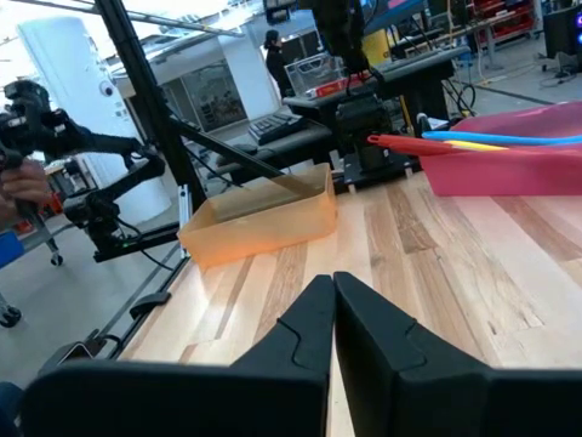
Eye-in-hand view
the depth at pixel x=249, y=69? [cm] Round it. Say it as you would aloud.
Five hundred eight centimetres.
Would you say pixel x=581, y=52 sits under 200 centimetres away from the camera?
No.
What distance is pixel x=439, y=211 from the camera at? [cm] Round it. Say it as you would aloud.
Fifty-six centimetres.
Is pixel x=78, y=288 farther from the camera than pixel x=432, y=226?
Yes.
Along the viewing direction, how far away is pixel x=512, y=125? [cm] Round it. Say it as you would aloud.
Sixty-five centimetres.
Let me know the depth of pixel x=214, y=91. [cm] Round it. Say it as you would aloud.
Five hundred eleven centimetres.
What's the 3D distance pixel x=249, y=69 to pixel x=78, y=288? [cm] Round it. Say it as you would aloud.
Three hundred twenty-nine centimetres.
